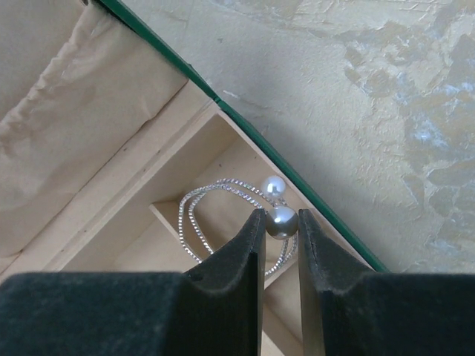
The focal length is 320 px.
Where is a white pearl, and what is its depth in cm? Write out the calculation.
Pixel: (280, 215)
Edges: (282, 205), (282, 239)
Apparent size = 239 − 205 = 34 px
Actual size ≈ 1.5 cm
Distance = focal length × actual size / apparent size = 320 × 1.5 / 34 = 14.1 cm
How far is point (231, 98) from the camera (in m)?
0.221
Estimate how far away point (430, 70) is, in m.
0.205
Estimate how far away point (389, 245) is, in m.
0.206
